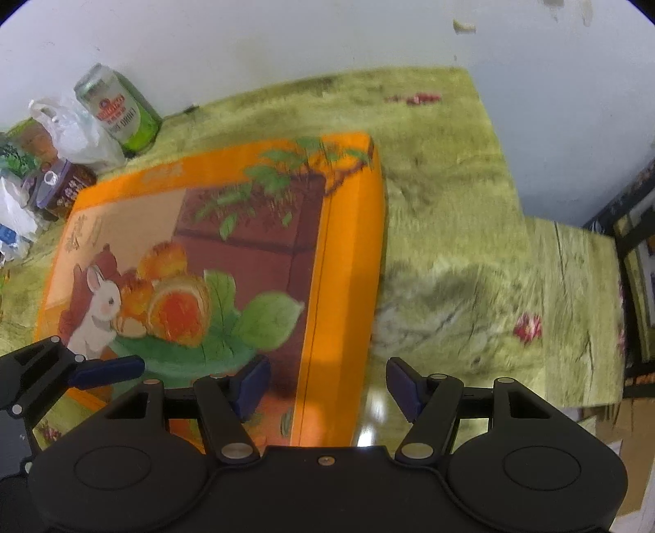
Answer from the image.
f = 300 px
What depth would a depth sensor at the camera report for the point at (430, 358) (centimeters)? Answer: 21.2 cm
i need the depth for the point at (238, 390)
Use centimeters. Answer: 9.0 cm
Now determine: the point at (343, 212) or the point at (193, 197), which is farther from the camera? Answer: The point at (193, 197)
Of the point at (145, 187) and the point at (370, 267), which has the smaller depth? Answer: The point at (370, 267)
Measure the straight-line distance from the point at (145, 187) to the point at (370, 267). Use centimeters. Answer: 23.5 cm
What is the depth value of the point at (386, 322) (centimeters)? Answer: 22.7 cm
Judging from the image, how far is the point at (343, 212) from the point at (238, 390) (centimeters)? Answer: 13.8 cm
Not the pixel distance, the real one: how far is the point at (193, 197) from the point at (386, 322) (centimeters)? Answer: 18.9 cm
